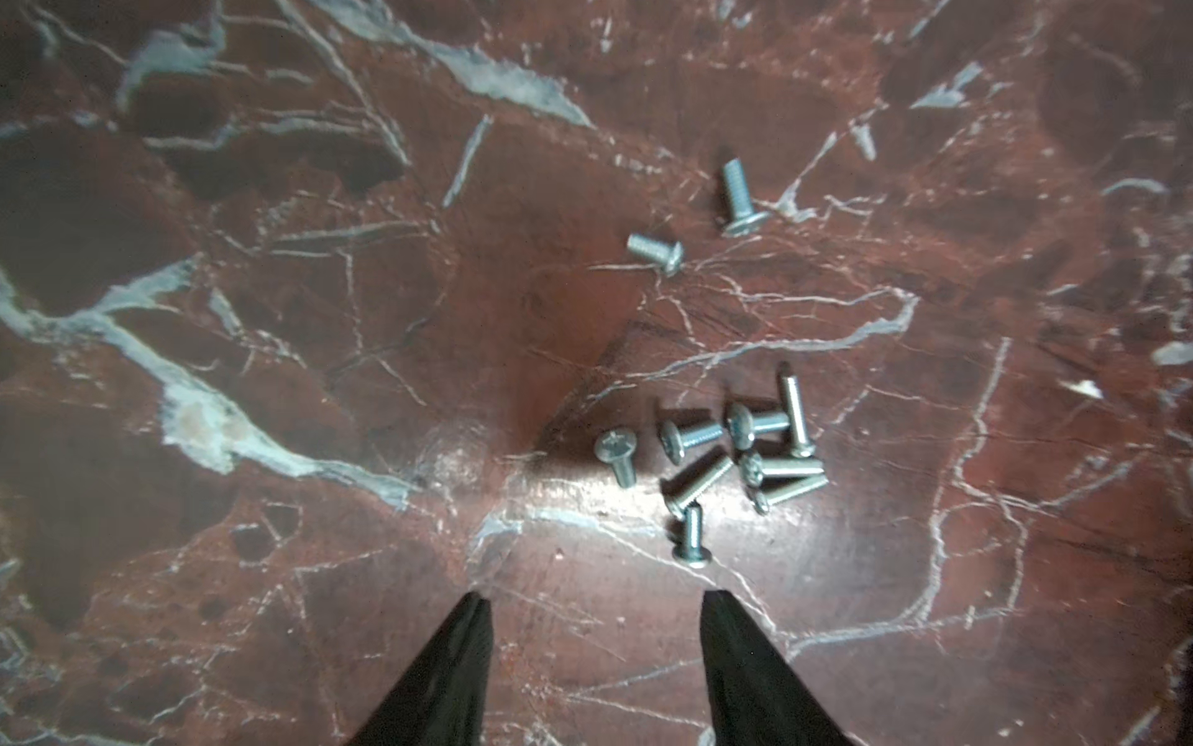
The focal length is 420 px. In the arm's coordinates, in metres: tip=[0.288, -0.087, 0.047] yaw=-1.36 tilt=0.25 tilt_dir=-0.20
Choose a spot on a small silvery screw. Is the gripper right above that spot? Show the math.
Small silvery screw: at (615, 449)
Going straight down, the gripper lands at: (586, 525)
Gap right in the picture ≈ 0.008 m
Gap up in the picture ≈ 0.025 m
Picture right, in the arm's axes = (cos(yaw), sin(yaw)) = (cos(-1.36), sin(-1.36)) = (0.209, -0.978)
Picture up, in the arm's axes = (-sin(yaw), cos(yaw)) = (0.978, 0.209)
Move = gap right × picture right + gap up × picture up = 0.008 × (0.209, -0.978) + 0.025 × (0.978, 0.209) = (0.026, -0.003) m
New position = tip + move = (0.288, -0.087) + (0.026, -0.003) = (0.314, -0.090) m
Distance to move = √(0.026² + (-0.003)²) = 0.026 m
Lined up (within 0.02 m)? 0.026 ≥ 0.02, so no
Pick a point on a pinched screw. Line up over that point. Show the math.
Pinched screw: at (755, 467)
Going straight down, the gripper lands at: (586, 525)
Gap right in the picture ≈ 0.048 m
Gap up in the picture ≈ 0.019 m
Picture right, in the arm's axes = (cos(yaw), sin(yaw)) = (cos(-1.36), sin(-1.36)) = (0.209, -0.978)
Picture up, in the arm's axes = (-sin(yaw), cos(yaw)) = (0.978, 0.209)
Move = gap right × picture right + gap up × picture up = 0.048 × (0.209, -0.978) + 0.019 × (0.978, 0.209) = (0.029, -0.043) m
New position = tip + move = (0.288, -0.087) + (0.029, -0.043) = (0.317, -0.130) m
Distance to move = √(0.029² + (-0.043)²) = 0.052 m
Lined up to begin with (within 0.02 m)? 0.052 ≥ 0.02, so no
